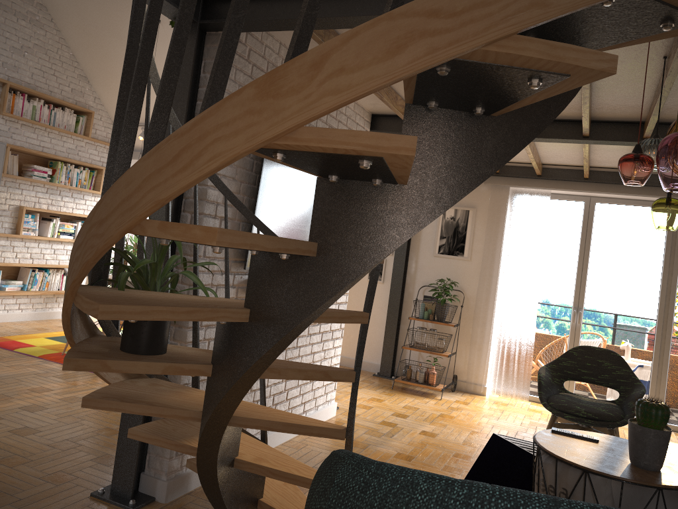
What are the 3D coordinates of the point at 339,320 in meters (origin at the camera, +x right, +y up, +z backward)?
(0.00, -0.32, -2.07)

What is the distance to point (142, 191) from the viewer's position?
4.47ft

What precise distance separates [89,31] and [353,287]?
440 cm

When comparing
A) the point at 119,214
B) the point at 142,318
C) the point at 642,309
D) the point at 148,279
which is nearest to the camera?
the point at 119,214

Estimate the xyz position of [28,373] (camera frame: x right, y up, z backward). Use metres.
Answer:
(-2.56, -1.18, -4.83)

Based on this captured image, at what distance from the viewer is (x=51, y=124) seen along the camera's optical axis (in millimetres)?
7258

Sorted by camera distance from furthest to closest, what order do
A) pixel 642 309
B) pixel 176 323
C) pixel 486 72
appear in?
1. pixel 642 309
2. pixel 176 323
3. pixel 486 72

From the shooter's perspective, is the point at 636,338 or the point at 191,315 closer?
the point at 191,315

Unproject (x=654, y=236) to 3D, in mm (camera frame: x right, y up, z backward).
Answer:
(3214, -68, -5975)

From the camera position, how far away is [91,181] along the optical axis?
26.0ft

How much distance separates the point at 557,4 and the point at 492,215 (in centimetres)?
535

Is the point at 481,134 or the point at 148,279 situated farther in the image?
the point at 148,279

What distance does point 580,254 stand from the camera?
622 centimetres

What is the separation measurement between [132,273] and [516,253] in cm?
505

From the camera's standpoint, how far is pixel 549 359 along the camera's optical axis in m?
6.26

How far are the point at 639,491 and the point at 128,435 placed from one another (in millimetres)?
2235

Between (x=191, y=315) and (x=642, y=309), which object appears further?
(x=642, y=309)

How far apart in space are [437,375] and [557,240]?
197 cm

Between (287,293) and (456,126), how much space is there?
68 centimetres

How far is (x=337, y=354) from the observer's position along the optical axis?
4729 millimetres

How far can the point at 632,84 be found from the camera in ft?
11.1

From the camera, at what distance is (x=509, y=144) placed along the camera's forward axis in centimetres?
167

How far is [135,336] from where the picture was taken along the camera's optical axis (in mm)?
2004
